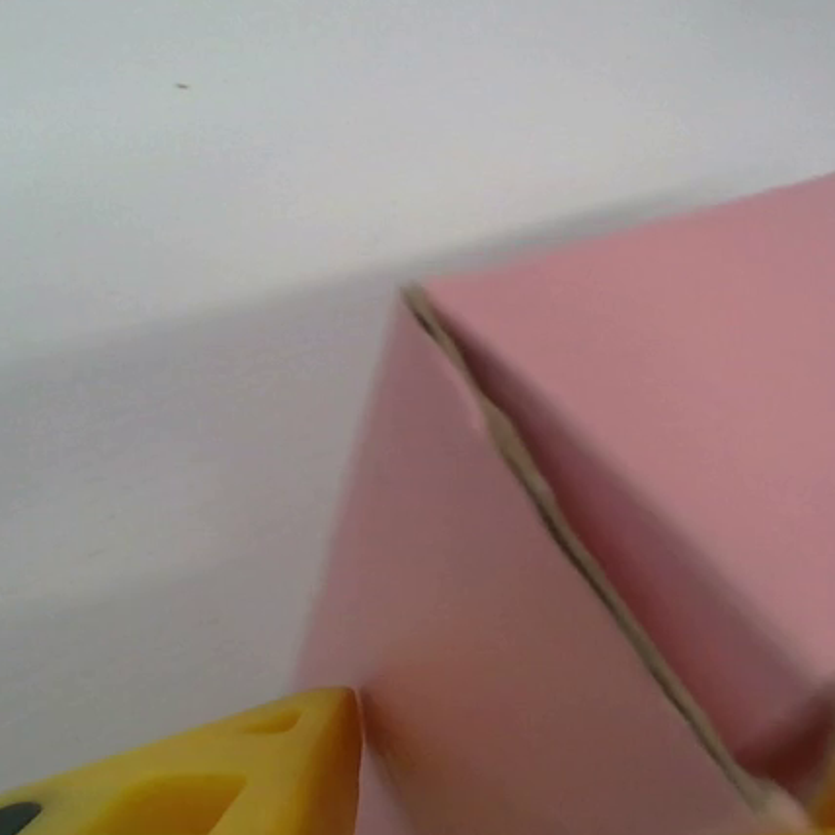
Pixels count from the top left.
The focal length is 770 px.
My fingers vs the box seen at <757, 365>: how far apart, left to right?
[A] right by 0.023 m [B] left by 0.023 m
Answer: [A]
